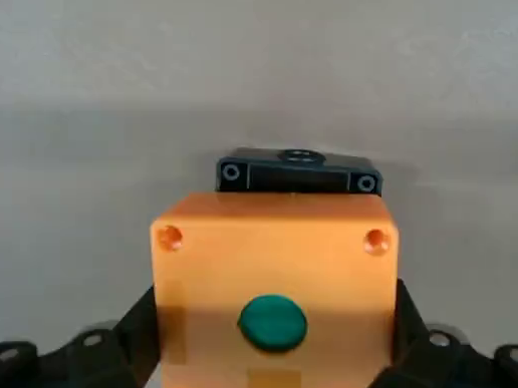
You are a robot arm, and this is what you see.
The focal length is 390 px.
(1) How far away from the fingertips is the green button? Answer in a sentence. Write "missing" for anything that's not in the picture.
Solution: The gap from the gripper tips to the green button is around 3 cm.
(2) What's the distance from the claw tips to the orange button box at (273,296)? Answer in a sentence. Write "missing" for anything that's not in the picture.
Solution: From the fingertips, the distance to the orange button box at (273,296) comes to 3 cm.
